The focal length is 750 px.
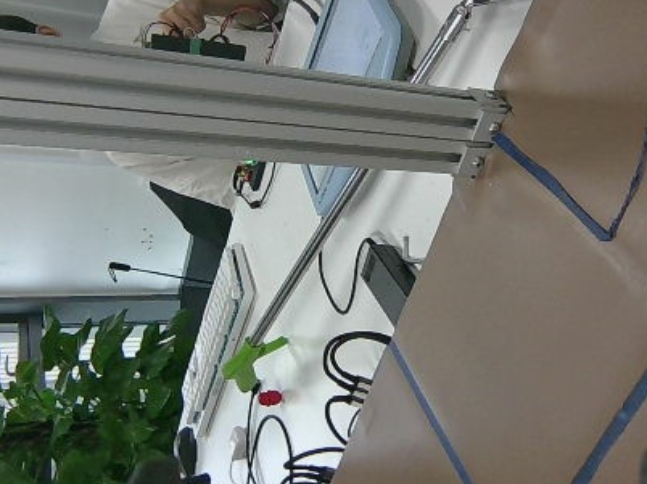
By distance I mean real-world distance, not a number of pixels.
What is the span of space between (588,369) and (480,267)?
0.13 metres

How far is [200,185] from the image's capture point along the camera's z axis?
63.40 inches

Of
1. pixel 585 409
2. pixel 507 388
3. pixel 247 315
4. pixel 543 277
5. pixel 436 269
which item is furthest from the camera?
pixel 247 315

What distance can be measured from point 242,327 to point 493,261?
80.9cm

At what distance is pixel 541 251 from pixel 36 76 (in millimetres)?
350

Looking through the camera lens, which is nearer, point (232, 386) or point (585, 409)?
point (585, 409)

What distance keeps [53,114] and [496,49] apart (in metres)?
0.43

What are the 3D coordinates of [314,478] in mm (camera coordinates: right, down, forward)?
(-10, 290, 936)

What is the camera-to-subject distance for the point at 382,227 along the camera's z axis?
35.03 inches

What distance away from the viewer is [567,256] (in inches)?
19.93

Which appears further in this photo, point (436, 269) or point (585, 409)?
point (436, 269)

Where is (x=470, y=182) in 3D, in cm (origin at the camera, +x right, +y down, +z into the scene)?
(12.0, -4.8, 60.2)

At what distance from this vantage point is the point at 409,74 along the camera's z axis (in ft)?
2.75

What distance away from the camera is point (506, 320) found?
0.57 meters

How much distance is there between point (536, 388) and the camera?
1.756ft

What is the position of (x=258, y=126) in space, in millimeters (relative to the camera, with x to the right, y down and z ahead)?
(-43, -76, 491)

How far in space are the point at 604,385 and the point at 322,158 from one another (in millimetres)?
239

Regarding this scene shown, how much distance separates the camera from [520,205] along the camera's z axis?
549 millimetres

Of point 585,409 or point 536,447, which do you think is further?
point 536,447

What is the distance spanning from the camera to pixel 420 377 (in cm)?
67.5

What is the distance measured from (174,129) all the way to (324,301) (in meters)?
0.59

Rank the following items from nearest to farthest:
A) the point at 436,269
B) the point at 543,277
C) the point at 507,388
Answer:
the point at 543,277 < the point at 507,388 < the point at 436,269

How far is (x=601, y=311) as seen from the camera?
479mm
